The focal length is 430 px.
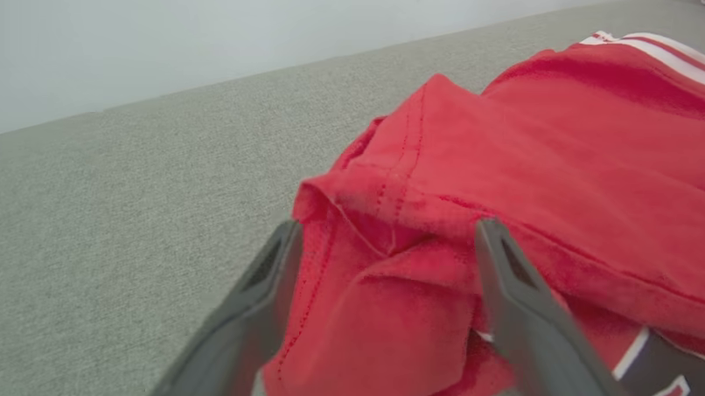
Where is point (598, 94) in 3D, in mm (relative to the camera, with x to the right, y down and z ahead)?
(150, -63, 247)

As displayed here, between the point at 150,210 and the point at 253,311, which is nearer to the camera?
the point at 253,311

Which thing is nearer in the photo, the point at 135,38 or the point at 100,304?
the point at 100,304

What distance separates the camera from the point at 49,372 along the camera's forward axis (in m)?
0.17

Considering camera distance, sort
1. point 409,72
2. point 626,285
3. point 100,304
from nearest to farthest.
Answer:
point 626,285 → point 100,304 → point 409,72

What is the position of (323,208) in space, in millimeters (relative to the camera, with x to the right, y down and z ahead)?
(-10, 4, 150)

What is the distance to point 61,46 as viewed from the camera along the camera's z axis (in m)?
0.47

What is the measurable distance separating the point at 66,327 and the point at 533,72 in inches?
11.42

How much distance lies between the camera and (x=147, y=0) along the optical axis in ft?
1.55

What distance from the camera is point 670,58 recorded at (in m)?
0.24

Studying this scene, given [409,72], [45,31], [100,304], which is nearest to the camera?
[100,304]

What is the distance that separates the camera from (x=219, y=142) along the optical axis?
0.948 ft

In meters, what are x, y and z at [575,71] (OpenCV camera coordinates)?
(0.142, -0.081, 0.261)

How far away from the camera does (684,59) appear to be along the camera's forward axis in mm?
240

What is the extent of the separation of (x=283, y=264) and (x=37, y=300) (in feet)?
0.57

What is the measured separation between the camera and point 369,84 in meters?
0.34

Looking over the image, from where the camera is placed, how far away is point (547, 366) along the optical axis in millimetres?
65

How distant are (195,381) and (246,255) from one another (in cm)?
14.1

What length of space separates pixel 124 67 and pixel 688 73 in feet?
1.75

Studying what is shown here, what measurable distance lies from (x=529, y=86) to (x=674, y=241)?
0.14 m

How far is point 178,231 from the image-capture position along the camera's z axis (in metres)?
0.22

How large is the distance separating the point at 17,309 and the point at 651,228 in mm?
272
